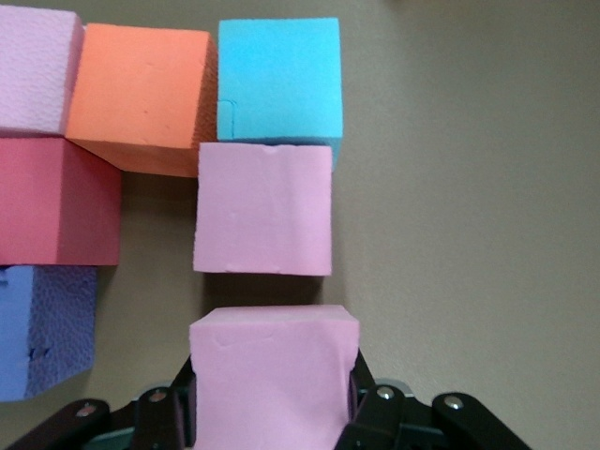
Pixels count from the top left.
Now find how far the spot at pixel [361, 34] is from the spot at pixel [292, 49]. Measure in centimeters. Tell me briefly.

8.8 centimeters

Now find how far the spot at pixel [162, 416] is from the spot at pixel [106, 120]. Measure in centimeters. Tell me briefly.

13.5 centimeters

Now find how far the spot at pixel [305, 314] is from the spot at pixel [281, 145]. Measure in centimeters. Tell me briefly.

7.7 centimeters

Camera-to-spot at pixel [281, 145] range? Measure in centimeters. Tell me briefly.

Depth: 16.8 centimeters.

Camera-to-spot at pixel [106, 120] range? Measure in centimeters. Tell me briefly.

Estimated at 17.0 centimeters.

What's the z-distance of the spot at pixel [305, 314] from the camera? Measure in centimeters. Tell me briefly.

14.4 centimeters.

